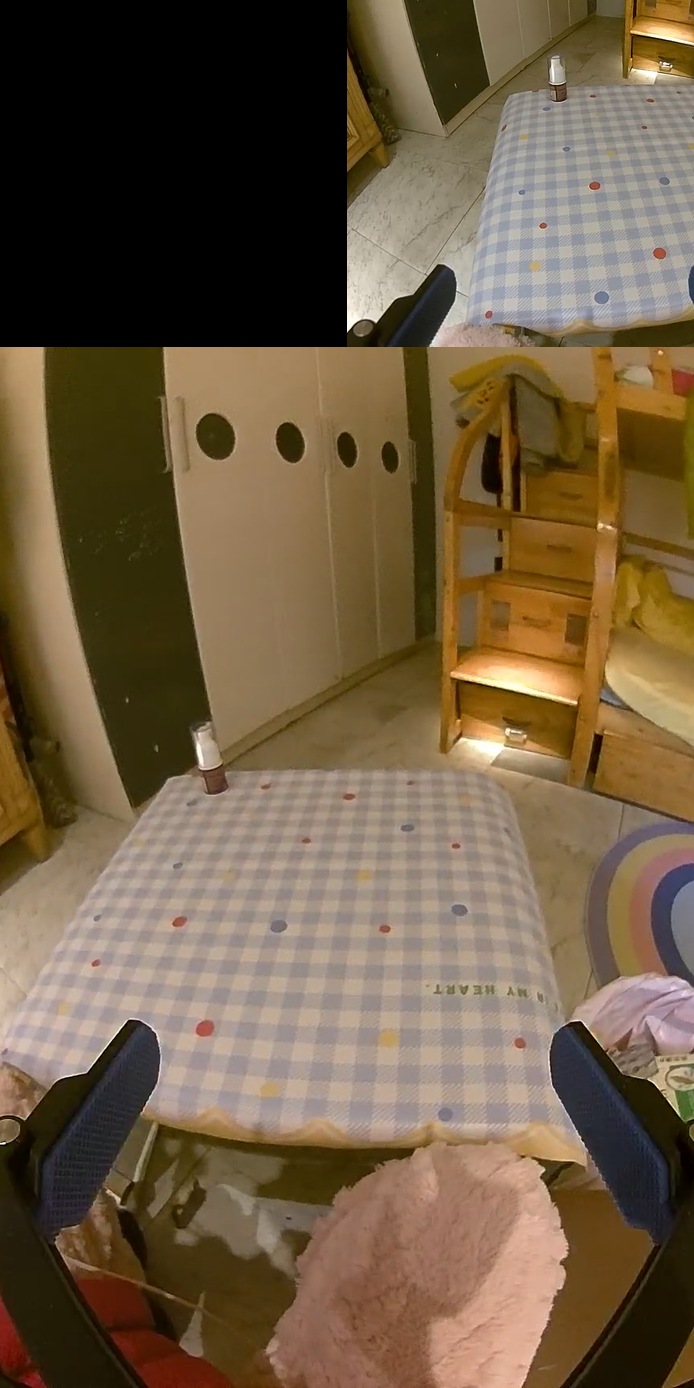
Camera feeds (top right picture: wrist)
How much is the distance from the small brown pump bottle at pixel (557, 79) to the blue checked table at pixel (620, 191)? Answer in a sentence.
A straight line from the small brown pump bottle at pixel (557, 79) to the blue checked table at pixel (620, 191) would be 26.1 cm long.
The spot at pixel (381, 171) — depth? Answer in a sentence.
The range from the camera to the spot at pixel (381, 171) is 123.7 cm.
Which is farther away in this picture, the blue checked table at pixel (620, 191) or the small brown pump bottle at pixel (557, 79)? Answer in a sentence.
Seen from the camera, of the blue checked table at pixel (620, 191) and the small brown pump bottle at pixel (557, 79) the further one is the small brown pump bottle.
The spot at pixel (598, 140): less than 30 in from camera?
yes
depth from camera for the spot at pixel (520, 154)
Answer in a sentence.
The camera is separated from the spot at pixel (520, 154) by 45.6 cm.
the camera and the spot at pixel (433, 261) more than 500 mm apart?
yes
